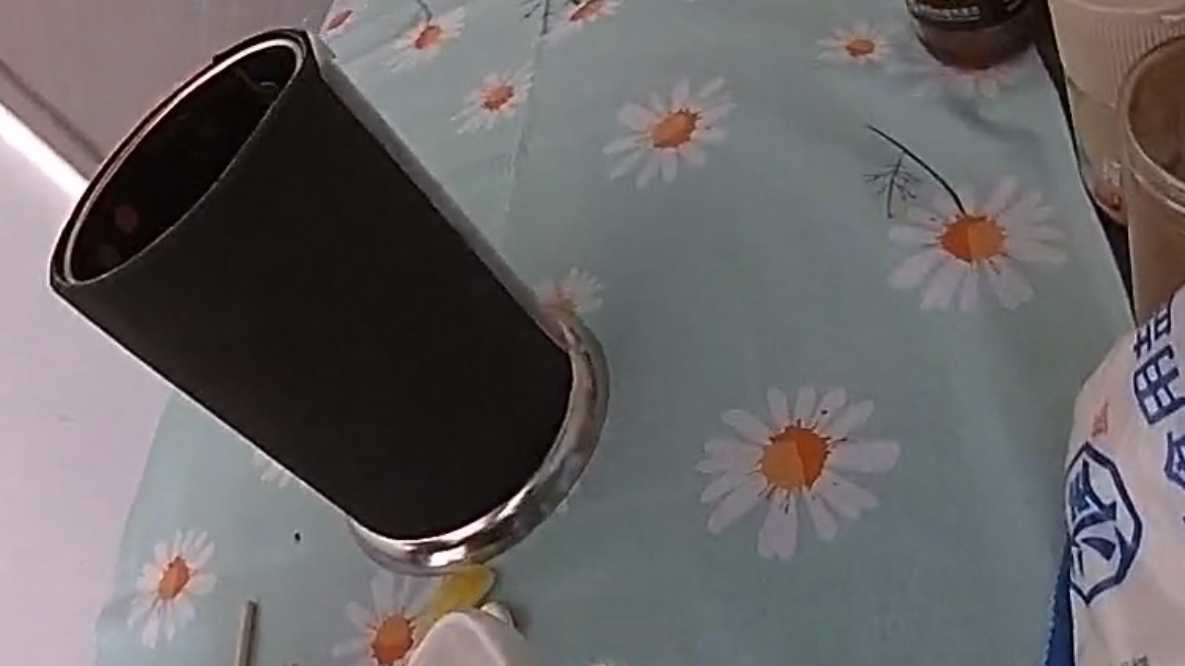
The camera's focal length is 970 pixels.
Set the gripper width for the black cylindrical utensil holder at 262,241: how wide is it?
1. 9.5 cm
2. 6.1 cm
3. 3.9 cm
1. 9.5 cm
